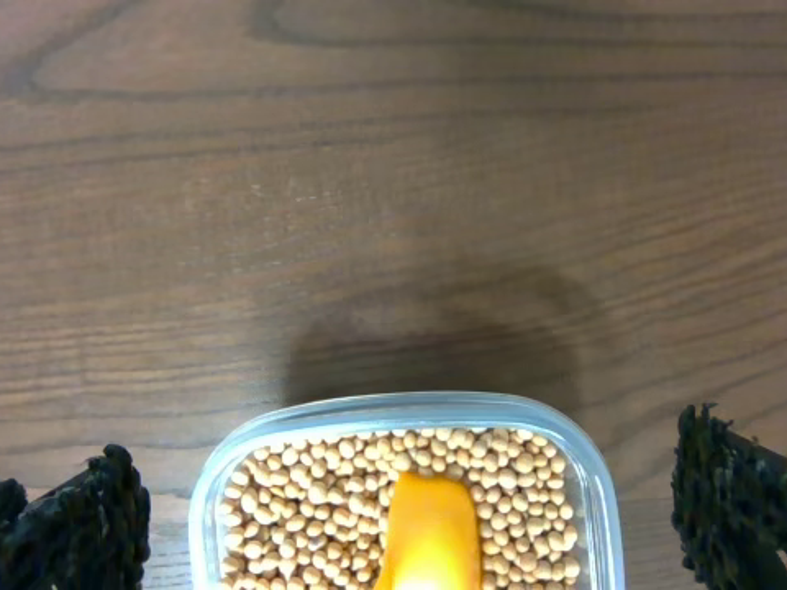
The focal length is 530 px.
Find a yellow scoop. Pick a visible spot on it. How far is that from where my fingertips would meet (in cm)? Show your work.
Where the fingertips would meet: at (389, 487), depth ≈ 9.5 cm
Yellow scoop: at (433, 533), depth ≈ 19.1 cm
Ahead = object depth - fingertip depth = 19.1 - 9.5 = 9.6 cm
Right of the fingertips ≈ 1.6 cm
Down from the fingertips ≈ 5.2 cm
Straight-line distance = √(ahead² + right² + down²) = √(9.6² + 1.6² + 5.2²) = 11.0 cm
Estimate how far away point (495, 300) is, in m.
0.264
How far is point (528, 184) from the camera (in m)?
0.261
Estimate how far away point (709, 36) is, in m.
0.253
